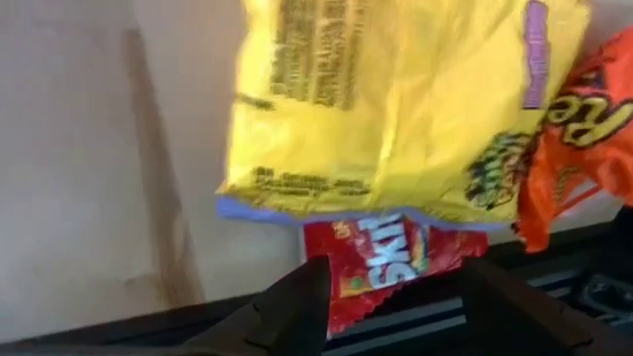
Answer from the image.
The red packet at [393, 264] is the target; the vertical direction the orange packet at [611, 121] needs to travel in the image is down.
Horizontal move in the image needed to bring the red packet at [393, 264] to the orange packet at [611, 121]: right.
Relative to the yellow packet at [387, 104], the red packet at [393, 264] in camera depth is farther.
To place the yellow packet at [387, 104] at the orange packet at [611, 121], the robot would have to move it horizontally to the right in the image.
The answer for where the red packet at [393, 264] is vertically in the image relative to the yellow packet at [387, 104] is down.
